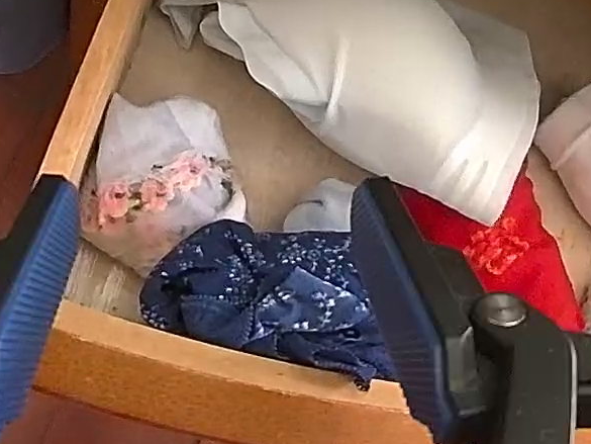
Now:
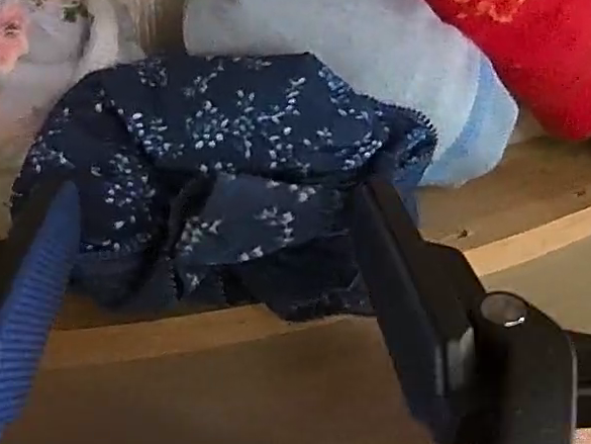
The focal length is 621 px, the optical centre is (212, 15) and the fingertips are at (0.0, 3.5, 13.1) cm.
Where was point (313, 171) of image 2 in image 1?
[351, 286]
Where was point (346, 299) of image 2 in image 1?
[358, 368]
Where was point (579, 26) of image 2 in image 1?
[552, 288]
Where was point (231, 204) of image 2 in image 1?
[298, 286]
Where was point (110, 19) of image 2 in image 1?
[243, 200]
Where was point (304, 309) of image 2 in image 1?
[327, 370]
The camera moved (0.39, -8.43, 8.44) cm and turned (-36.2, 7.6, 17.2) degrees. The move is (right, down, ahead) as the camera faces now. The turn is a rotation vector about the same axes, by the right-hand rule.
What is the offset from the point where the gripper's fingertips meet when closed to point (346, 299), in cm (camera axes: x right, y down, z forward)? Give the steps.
Same point in image 1: (358, 368)
Lens distortion: large, but it has little effect on this depth
With the camera's turn undone = (358, 368) rotated by (36.2, -7.6, -17.2) degrees = (290, -93)
Shift in y = -93 − 299 = -392 px
Pixels from centre = -93 − 15 = -108 px
Depth = (focal length × move down − pixels from centre × move ahead) ÷ shift = (621 × (-8.43) − (-108) × 8.44) ÷ (-392) = (-5235.03 − (-911.52)) ÷ (-392) = -4323.51 ÷ (-392) = 11.0 cm
Right of the camera ≈ 2.6 cm
Down from the camera ≈ 5.5 cm
From the fingertips = (right, down, depth) − fingertips = (2.6, 5.5, 11.0) − (0.0, 3.5, 13.1) = (2.6, 2.0, -2.1) cm
Would closing now pinch that exact spot? maybe
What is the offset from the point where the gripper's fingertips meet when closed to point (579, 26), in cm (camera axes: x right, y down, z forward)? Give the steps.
Same point in image 1: (552, 288)
Lens distortion: too large to triangulate
Depth by eye ≈ 17.4 cm
Right of the camera ≈ 11.8 cm
Down from the camera ≈ 0.3 cm
From the fingertips = (right, down, depth) − fingertips = (11.8, 0.3, 17.4) − (0.0, 3.5, 13.1) = (11.8, -3.2, 4.3) cm
Would closing now pinch that exact spot? no
